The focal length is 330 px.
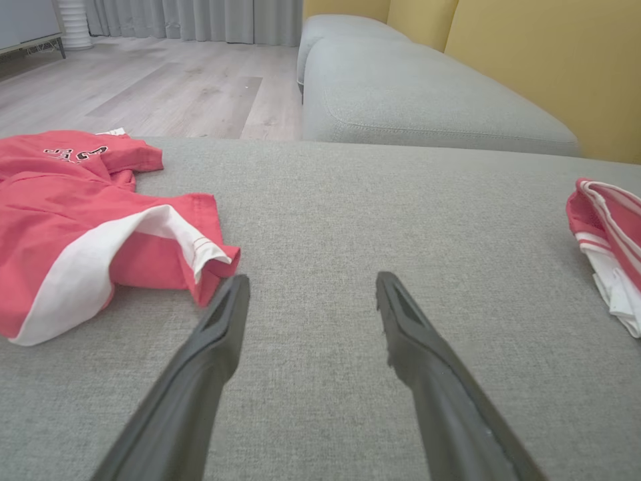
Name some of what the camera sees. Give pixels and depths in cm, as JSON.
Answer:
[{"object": "yellow backrest", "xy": [618, 67], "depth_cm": 66.1}]

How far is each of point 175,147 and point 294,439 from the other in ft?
1.18

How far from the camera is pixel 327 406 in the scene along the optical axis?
16.3 centimetres

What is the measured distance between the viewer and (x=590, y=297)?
0.23 meters

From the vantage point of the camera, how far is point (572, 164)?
442 mm

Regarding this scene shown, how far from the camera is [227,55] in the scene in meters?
2.80

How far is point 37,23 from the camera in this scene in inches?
81.81

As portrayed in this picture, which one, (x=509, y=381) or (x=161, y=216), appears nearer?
(x=509, y=381)

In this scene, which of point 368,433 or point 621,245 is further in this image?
point 621,245

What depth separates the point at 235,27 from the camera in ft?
10.82

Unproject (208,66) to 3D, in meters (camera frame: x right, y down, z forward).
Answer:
(-0.826, -1.286, 2.423)

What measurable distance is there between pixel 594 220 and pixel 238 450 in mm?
288

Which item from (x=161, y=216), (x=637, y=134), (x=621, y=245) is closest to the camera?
(x=161, y=216)

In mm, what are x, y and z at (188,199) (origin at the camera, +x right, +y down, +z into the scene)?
(-105, -33, 259)

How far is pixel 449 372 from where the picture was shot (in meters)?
0.07

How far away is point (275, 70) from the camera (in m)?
2.45

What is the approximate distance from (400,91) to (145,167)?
1.915ft

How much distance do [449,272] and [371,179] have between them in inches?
5.54
